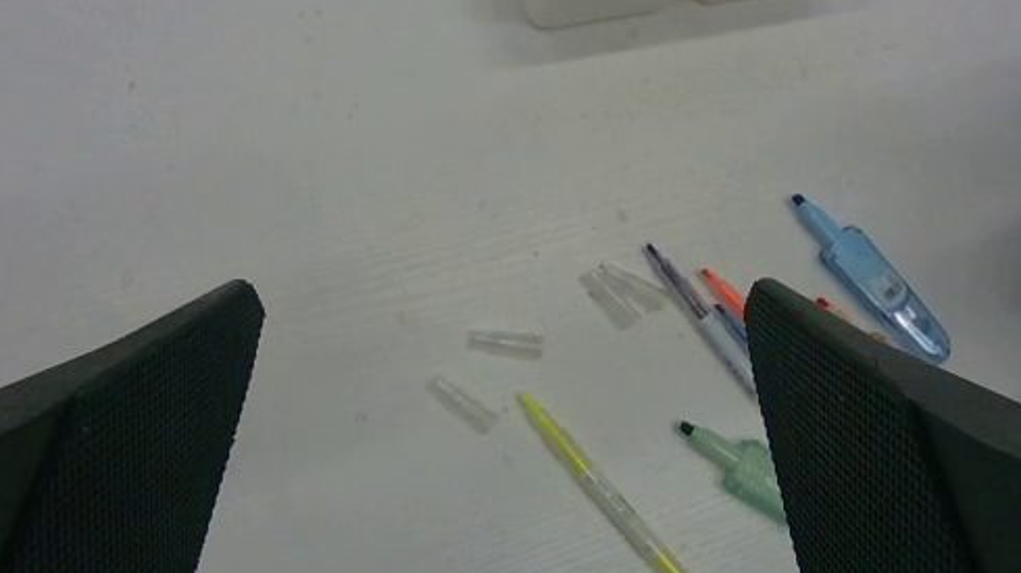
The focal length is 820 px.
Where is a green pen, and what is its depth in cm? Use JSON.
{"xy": [749, 469], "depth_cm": 38.3}
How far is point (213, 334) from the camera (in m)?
0.128
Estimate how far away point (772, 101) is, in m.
0.454
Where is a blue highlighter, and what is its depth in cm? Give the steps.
Pixel: (851, 257)
Endpoints: (794, 194), (947, 360)
Apparent size = √((947 - 794)² + (360 - 194)²) = 226 px
Actual size ≈ 11.7 cm
Distance from the camera = focal length × actual size / apparent size = 820 × 11.7 / 226 = 42.5 cm
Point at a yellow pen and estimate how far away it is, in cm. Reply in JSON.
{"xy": [653, 549], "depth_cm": 37.0}
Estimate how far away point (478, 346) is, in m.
0.382
